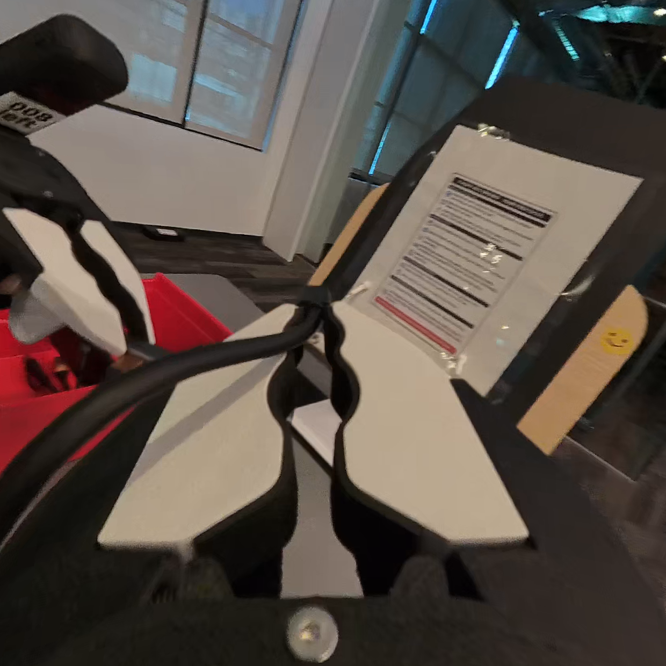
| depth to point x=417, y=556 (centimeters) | 6.3 |
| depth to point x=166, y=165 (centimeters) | 299.6 |
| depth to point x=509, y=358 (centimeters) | 43.3 |
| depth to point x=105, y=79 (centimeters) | 23.1 |
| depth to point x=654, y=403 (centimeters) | 375.5 |
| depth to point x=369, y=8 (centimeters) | 301.0 |
